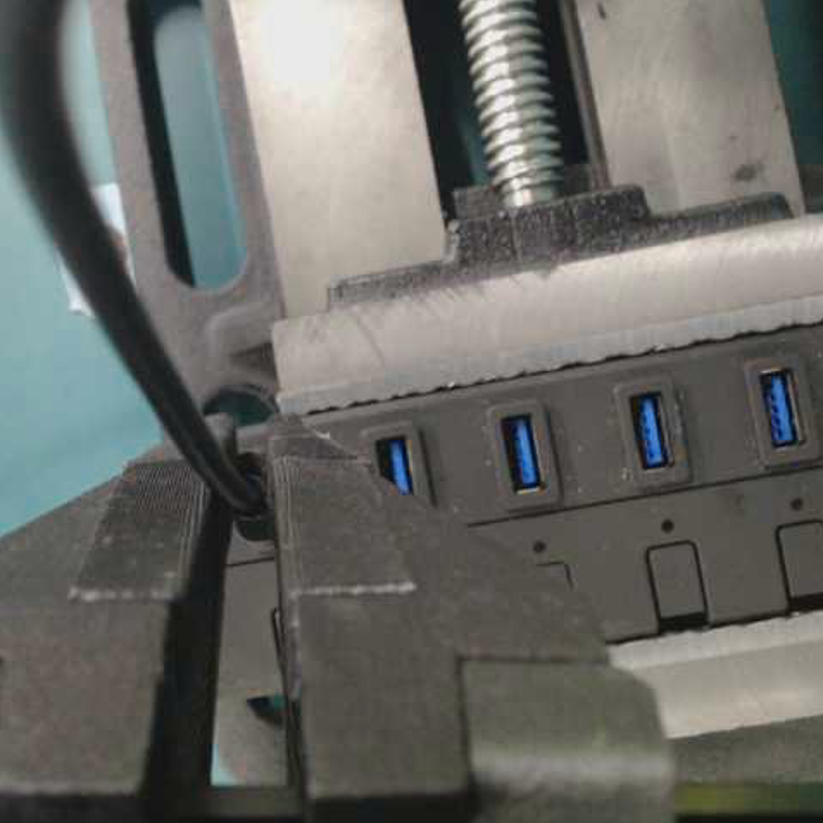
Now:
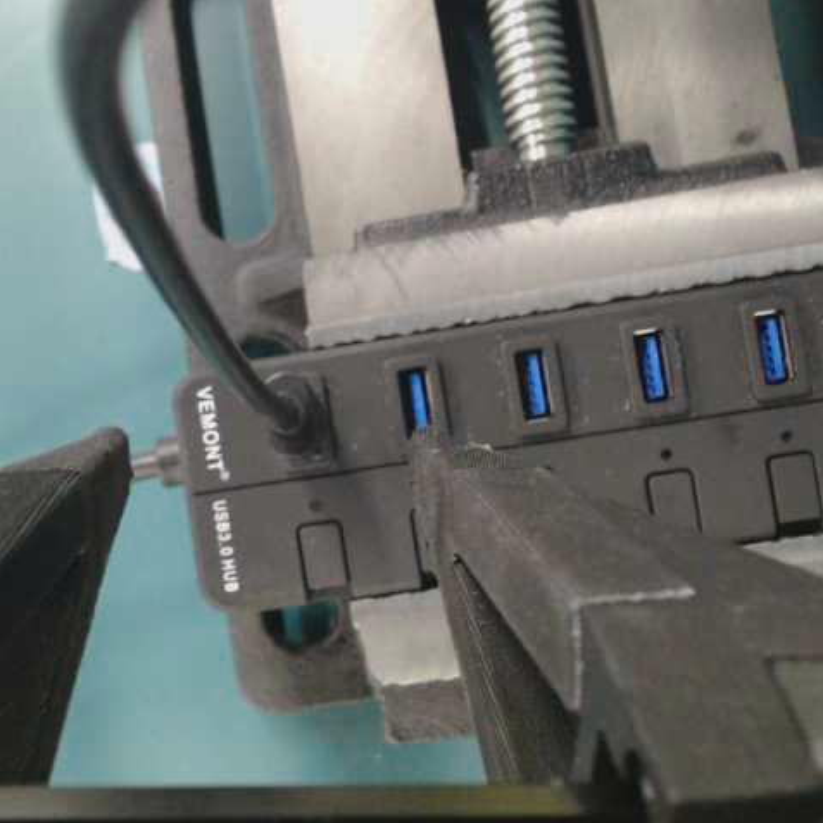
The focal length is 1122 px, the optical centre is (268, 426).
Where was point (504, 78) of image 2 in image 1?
[485, 117]
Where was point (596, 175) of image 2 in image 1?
[585, 222]
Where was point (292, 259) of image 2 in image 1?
[265, 309]
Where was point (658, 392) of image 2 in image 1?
[657, 458]
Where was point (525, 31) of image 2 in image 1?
[506, 67]
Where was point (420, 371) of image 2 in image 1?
[400, 440]
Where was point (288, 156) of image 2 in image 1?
[259, 199]
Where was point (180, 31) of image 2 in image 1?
[142, 66]
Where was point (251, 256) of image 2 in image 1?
[222, 304]
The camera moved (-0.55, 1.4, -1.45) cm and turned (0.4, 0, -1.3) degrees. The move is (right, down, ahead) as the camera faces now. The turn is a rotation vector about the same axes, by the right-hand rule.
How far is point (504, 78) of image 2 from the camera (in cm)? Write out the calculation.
In image 1: (485, 117)
Lens distortion: small
Corrected for the turn = (485, 117) rotated by (-0.4, 0, 1.3) degrees = (491, 130)
Shift in y = 130 - 78 = 52 px
Pixels from centre = 130 - 426 = -296 px
Depth = (focal length * move down - pixels from centre * move ahead) / shift = (1122 * 1.4 - (-296) * (-1.45)) / 52 = (1570.8 - 429.2) / 52 = 1141.6 / 52 = 22.0 cm
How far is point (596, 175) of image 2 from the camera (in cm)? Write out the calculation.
In image 1: (585, 222)
Lens distortion: small
Corrected for the turn = (585, 222) rotated by (-0.4, 0, 1.3) degrees = (589, 237)
Shift in y = 237 - 175 = 62 px
Pixels from centre = 237 - 426 = -189 px
Depth = (focal length * move down - pixels from centre * move ahead) / shift = (1122 * 1.4 - (-189) * (-1.45)) / 62 = (1570.8 - 274.05) / 62 = 1296.75 / 62 = 20.9 cm
